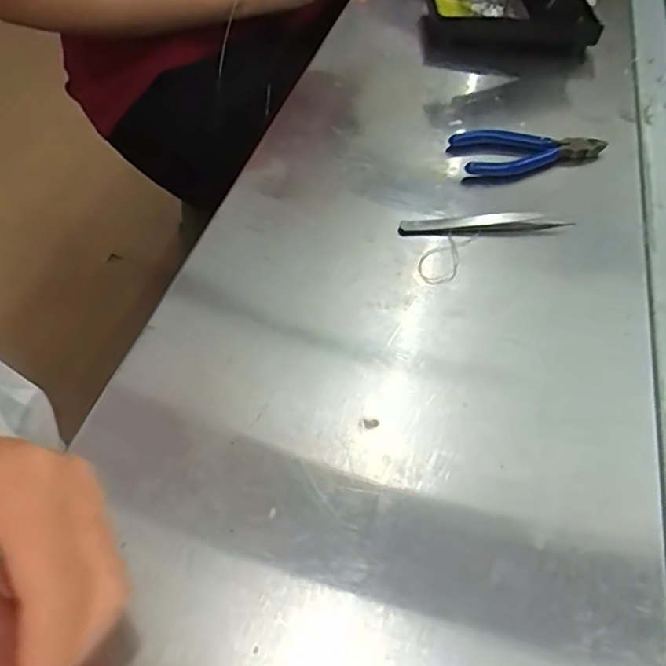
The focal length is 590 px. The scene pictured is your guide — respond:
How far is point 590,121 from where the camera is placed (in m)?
0.632

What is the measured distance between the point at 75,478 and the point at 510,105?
1.887 feet

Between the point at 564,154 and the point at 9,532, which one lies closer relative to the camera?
the point at 9,532

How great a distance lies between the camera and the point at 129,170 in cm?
129.2

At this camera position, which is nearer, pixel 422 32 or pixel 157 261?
pixel 422 32

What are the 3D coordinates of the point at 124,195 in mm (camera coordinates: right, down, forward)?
(-463, -304, 1312)

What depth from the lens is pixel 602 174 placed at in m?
0.468

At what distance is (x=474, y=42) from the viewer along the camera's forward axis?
0.573m

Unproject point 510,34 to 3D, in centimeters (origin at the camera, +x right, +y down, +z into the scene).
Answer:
(17.1, -28.8, 56.9)

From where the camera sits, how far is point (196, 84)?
2.239 feet

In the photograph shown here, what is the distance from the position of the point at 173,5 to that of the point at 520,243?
1.582 feet

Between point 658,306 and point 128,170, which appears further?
point 128,170

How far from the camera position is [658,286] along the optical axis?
0.402m

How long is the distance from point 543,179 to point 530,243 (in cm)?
7.9

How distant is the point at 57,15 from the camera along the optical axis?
643 mm

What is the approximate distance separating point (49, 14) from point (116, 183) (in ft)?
2.308

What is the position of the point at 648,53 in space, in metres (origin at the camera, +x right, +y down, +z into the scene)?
(0.309, -0.274, 0.580)

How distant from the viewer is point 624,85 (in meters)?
0.573

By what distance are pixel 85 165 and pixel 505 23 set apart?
1074 mm

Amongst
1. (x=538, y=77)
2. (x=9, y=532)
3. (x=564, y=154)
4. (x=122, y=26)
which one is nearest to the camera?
(x=9, y=532)

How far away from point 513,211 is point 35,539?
411mm

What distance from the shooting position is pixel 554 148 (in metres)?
0.470

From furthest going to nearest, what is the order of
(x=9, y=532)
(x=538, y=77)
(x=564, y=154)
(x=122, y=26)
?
1. (x=122, y=26)
2. (x=538, y=77)
3. (x=564, y=154)
4. (x=9, y=532)
